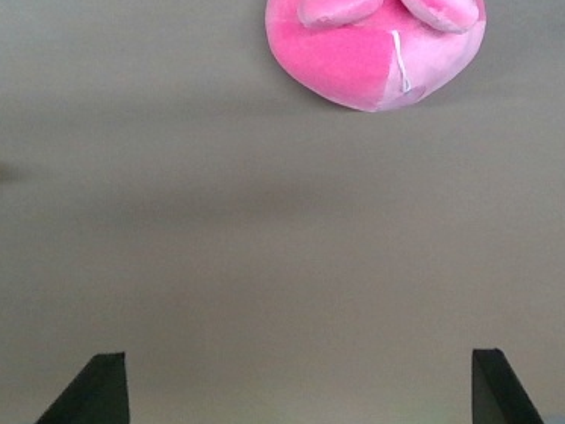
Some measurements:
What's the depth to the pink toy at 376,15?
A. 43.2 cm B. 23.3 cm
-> A
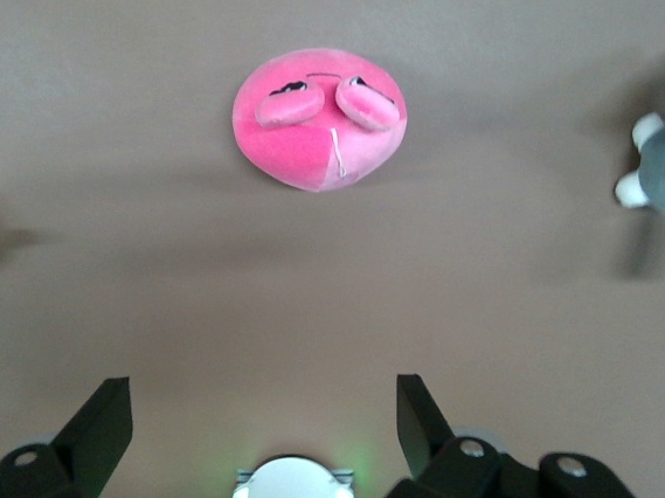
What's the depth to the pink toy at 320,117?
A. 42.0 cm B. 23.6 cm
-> A
